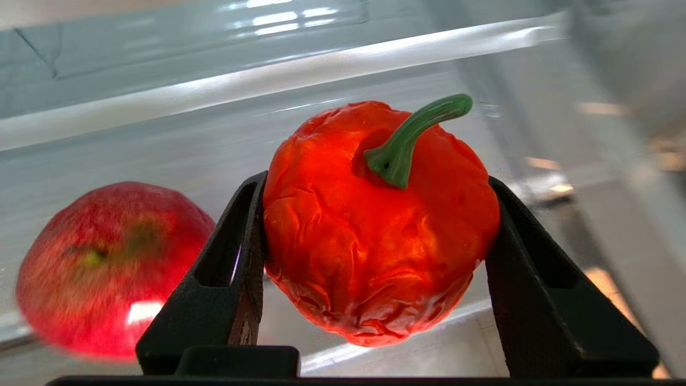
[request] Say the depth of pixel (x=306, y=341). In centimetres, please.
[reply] 24.1cm from the camera.
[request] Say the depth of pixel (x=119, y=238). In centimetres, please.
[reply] 13.8cm from the camera.
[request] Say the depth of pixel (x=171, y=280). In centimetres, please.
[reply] 14.0cm from the camera.
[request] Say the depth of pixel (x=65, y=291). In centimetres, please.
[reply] 13.1cm from the camera.
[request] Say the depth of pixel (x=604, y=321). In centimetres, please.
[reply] 6.7cm from the camera.
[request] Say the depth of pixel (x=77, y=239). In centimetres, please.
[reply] 13.7cm from the camera.
